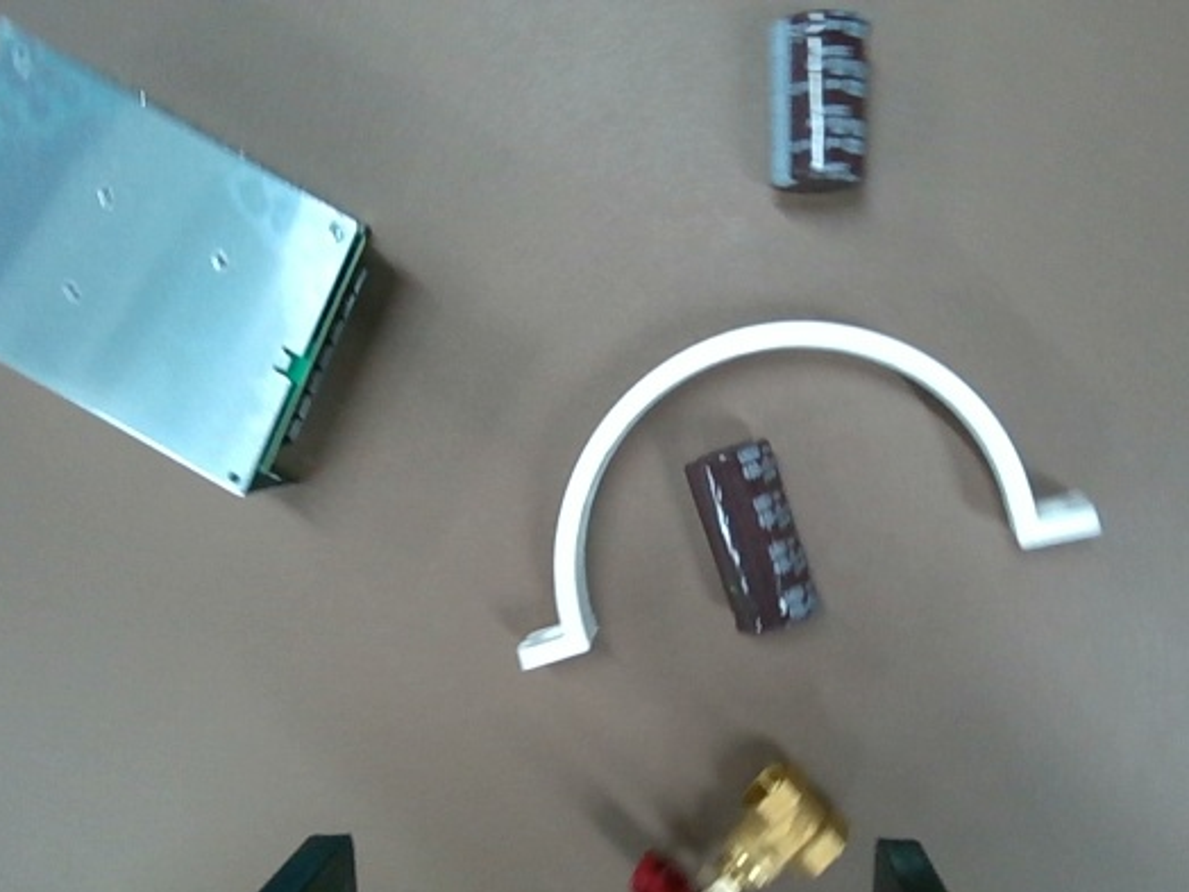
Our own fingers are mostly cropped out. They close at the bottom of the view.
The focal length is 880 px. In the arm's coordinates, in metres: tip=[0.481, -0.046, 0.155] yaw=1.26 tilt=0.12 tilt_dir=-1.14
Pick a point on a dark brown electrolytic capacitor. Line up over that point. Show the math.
Dark brown electrolytic capacitor: at (736, 482)
Going straight down, the gripper lands at: (680, 649)
Gap right in the picture ≈ 0.022 m
Gap up in the picture ≈ 0.064 m
Picture right, in the arm's axes = (cos(yaw), sin(yaw)) = (cos(1.26), sin(1.26)) = (0.306, 0.952)
Picture up, in the arm's axes = (-sin(yaw), cos(yaw)) = (-0.952, 0.306)
Move = gap right × picture right + gap up × picture up = 0.022 × (0.306, 0.952) + 0.064 × (-0.952, 0.306) = (-0.054, 0.041) m
New position = tip + move = (0.481, -0.046) + (-0.054, 0.041) = (0.427, -0.005) m
Length of the move = √((-0.054)² + 0.041²) = 0.068 m
Lined up before moving (within 0.02 m)? 0.068 ≥ 0.02, so no
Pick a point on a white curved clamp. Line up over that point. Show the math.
White curved clamp: at (1053, 520)
Going straight down, the gripper lands at: (680, 649)
Gap right in the picture ≈ 0.123 m
Gap up in the picture ≈ 0.050 m
Picture right, in the arm's axes = (cos(yaw), sin(yaw)) = (cos(1.26), sin(1.26)) = (0.306, 0.952)
Picture up, in the arm's axes = (-sin(yaw), cos(yaw)) = (-0.952, 0.306)
Move = gap right × picture right + gap up × picture up = 0.123 × (0.306, 0.952) + 0.050 × (-0.952, 0.306) = (-0.010, 0.132) m
New position = tip + move = (0.481, -0.046) + (-0.010, 0.132) = (0.471, 0.086) m
Length of the move = √((-0.010)² + 0.132²) = 0.132 m
Lined up before moving (within 0.02 m)? 0.132 ≥ 0.02, so no
